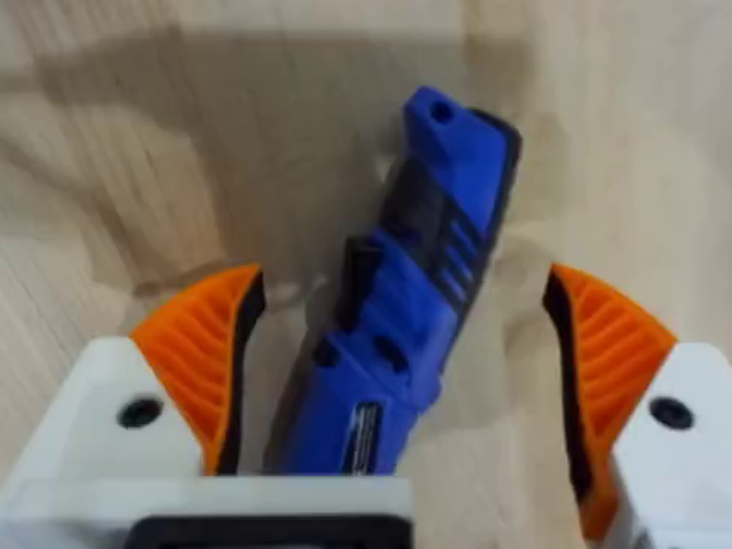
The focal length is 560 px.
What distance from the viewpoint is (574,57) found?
21.7cm

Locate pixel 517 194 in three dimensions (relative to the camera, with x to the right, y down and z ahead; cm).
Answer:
(6.5, -3.4, 23.5)

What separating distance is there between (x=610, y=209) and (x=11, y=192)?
0.777ft

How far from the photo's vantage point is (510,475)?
0.990 feet

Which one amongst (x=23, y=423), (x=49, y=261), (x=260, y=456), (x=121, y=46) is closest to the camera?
(x=121, y=46)

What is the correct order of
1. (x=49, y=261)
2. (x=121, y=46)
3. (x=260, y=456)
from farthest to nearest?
(x=260, y=456), (x=49, y=261), (x=121, y=46)

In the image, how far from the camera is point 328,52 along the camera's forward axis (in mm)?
195

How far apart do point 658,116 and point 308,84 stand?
15.3cm

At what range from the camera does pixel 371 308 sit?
0.20 m

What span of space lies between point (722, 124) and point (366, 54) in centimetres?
17.0

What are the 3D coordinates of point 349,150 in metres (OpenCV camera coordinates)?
(-0.006, -0.047, 0.210)

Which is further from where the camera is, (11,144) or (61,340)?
(61,340)

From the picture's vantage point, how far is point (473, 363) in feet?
0.87

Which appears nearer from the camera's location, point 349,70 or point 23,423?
point 349,70

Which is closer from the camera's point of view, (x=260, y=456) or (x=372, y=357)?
(x=372, y=357)

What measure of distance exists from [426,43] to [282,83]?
0.178ft

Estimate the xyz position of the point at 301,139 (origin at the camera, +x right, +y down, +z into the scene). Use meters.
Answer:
(-0.024, -0.049, 0.204)

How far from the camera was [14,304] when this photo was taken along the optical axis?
20.3cm

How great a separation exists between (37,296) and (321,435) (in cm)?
11.5

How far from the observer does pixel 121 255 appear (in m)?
0.20

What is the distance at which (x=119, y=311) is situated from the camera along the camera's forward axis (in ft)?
0.70

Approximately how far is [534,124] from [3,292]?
20.8 cm

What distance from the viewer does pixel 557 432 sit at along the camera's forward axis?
29.8cm
